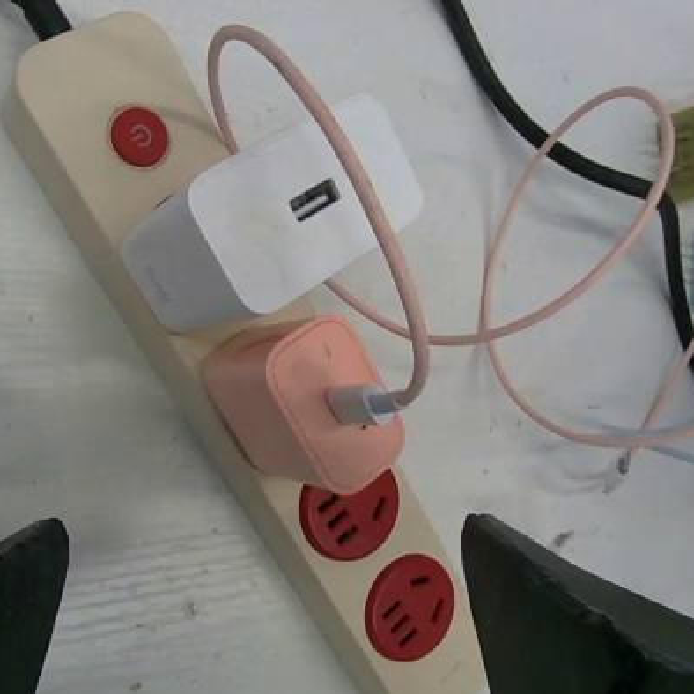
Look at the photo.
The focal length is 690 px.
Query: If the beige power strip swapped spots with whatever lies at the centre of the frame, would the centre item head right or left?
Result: Left
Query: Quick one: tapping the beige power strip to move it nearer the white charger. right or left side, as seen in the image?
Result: Left
